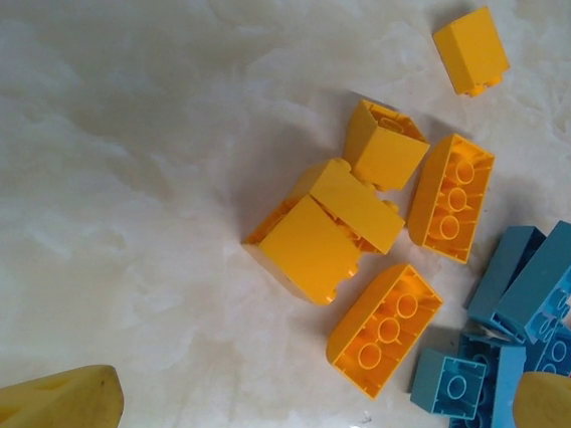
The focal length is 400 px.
If a vertical line swept across the image from right to left, which would it hit last: the yellow lego at x=374, y=337 or the orange-yellow lego at x=469, y=47? the yellow lego
If the yellow lego at x=374, y=337 is towed to the right on screen, is it being pulled toward the orange-yellow lego at x=469, y=47? yes
If the robot must leave behind whichever item appears nearer the top of the photo, which of the orange-yellow lego at x=469, y=47 or the yellow lego at x=374, y=337 does it take? the yellow lego
